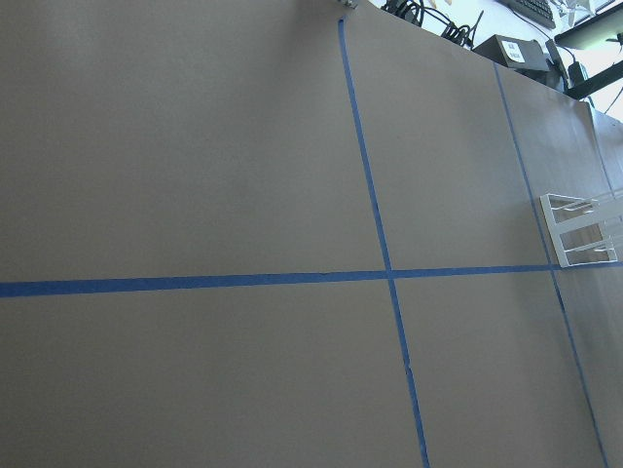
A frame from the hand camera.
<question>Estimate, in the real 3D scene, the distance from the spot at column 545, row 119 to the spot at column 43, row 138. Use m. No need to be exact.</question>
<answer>0.92 meters</answer>
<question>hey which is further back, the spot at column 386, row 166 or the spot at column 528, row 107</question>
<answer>the spot at column 528, row 107</answer>
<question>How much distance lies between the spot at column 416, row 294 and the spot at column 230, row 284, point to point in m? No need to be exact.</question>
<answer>0.24 meters</answer>
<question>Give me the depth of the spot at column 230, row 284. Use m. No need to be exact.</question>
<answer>0.39 meters</answer>
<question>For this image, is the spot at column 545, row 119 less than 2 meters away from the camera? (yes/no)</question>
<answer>yes</answer>
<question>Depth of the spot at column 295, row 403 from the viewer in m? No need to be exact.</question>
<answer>0.40 meters</answer>
